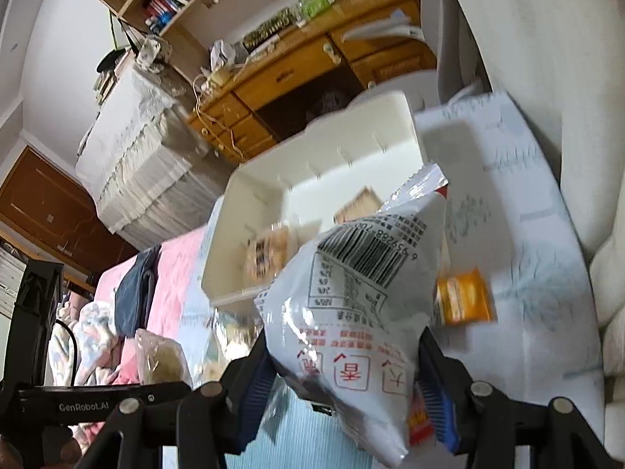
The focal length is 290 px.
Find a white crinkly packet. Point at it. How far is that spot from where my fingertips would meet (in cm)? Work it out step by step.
Where the fingertips would meet: pixel (348, 336), depth ≈ 12.9 cm
White crinkly packet: pixel (359, 309), depth ≈ 9.1 cm
Ahead = object depth − fingertip depth = 9.1 − 12.9 = -3.8 cm
Right of the fingertips ≈ 0.3 cm
Down from the fingertips ≈ -2.0 cm
Total distance = √(ahead² + right² + down²) = √((-3.8)² + 0.3² + (-2.0)²) = 4.3 cm
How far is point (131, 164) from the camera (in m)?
1.38
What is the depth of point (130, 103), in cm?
113.8
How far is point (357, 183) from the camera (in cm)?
42.4
